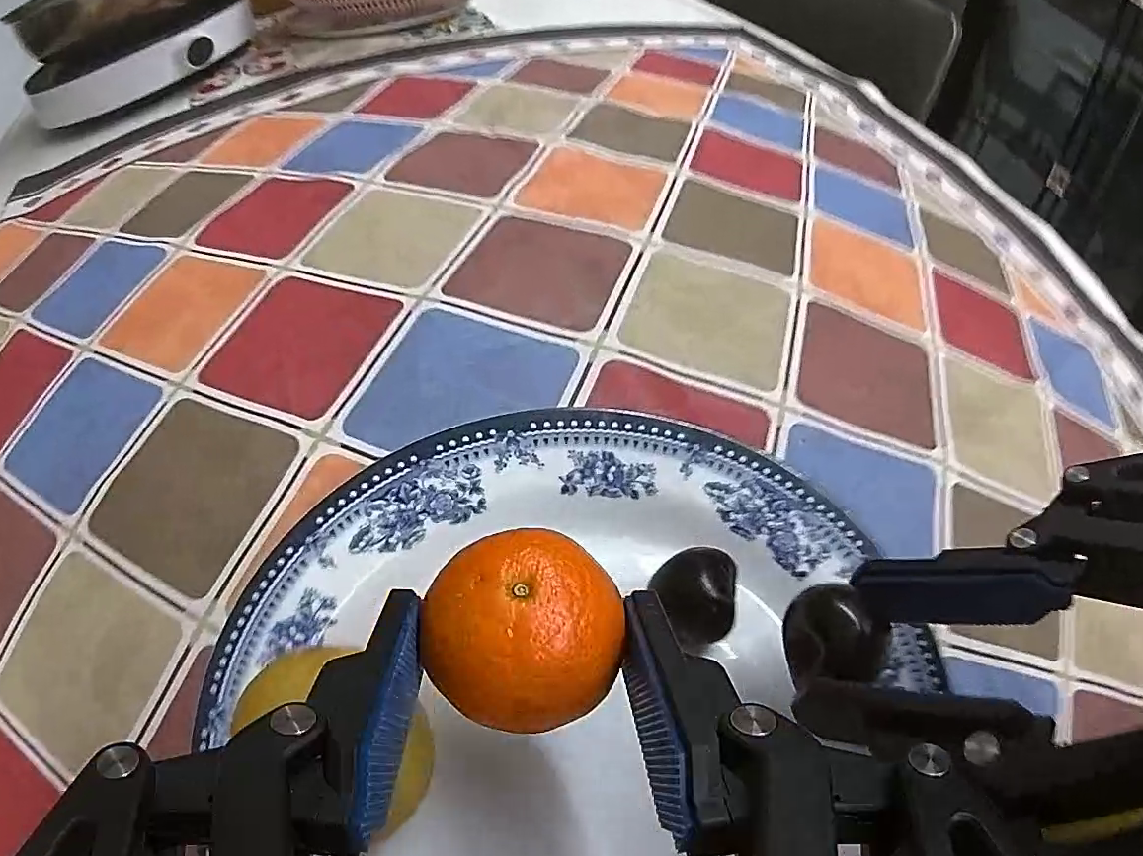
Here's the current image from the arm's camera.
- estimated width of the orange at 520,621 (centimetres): 3.7
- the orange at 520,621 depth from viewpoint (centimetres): 9.7
